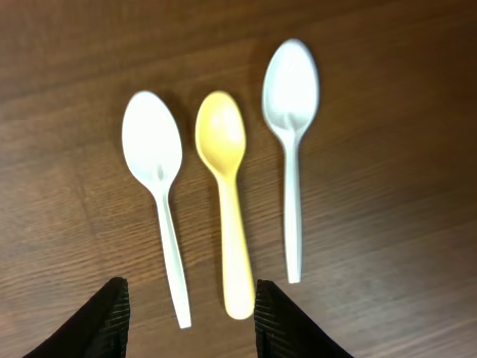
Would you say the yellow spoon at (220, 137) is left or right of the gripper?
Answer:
right
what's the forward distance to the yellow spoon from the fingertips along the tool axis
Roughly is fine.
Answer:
roughly 5in
